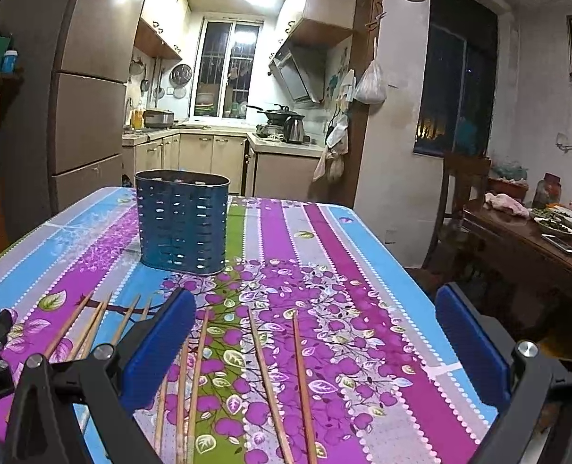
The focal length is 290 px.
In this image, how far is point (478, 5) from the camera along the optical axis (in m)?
1.37

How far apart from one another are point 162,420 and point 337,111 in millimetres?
1902

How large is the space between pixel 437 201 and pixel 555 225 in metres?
1.09

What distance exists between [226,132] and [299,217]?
2.63 metres

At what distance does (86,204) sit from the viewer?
628 mm

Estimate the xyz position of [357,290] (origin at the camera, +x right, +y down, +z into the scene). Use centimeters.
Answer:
(11.0, 9.3, 43.8)

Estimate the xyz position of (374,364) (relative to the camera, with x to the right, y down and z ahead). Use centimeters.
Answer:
(9.6, 15.1, 29.1)

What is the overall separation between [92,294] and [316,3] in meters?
1.96

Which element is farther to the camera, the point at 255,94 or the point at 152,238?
the point at 255,94

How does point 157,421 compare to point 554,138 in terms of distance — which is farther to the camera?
point 554,138

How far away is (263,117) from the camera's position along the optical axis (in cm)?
344.3

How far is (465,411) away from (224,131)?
321.5 centimetres

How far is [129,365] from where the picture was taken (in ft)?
0.23

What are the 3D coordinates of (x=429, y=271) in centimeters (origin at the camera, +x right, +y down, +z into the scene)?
(102.7, 30.4, 189.8)

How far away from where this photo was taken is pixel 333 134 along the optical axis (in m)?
1.64

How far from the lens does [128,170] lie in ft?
5.48

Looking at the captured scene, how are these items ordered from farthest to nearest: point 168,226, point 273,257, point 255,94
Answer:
1. point 255,94
2. point 273,257
3. point 168,226

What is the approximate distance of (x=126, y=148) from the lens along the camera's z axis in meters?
1.61

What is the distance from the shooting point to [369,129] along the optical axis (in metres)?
1.53

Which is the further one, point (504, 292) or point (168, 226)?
point (504, 292)

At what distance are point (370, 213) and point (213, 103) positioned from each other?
105.53 inches

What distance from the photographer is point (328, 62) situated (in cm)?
212.3

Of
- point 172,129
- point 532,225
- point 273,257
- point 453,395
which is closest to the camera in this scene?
point 453,395
